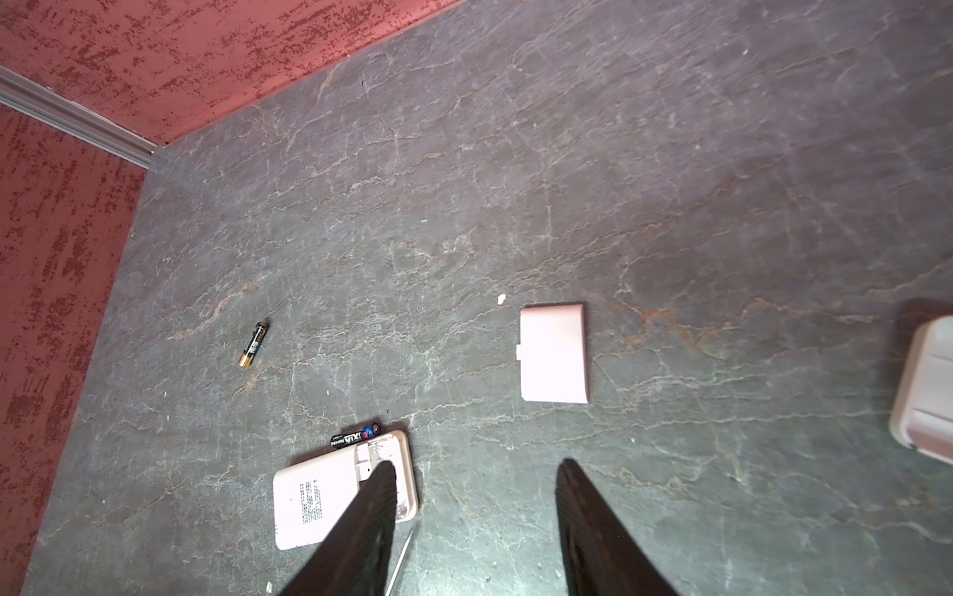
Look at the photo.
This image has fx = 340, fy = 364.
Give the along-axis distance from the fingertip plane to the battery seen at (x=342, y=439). ~4.8 inches
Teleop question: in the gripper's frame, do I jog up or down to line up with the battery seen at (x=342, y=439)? down
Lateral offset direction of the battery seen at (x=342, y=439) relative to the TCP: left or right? left
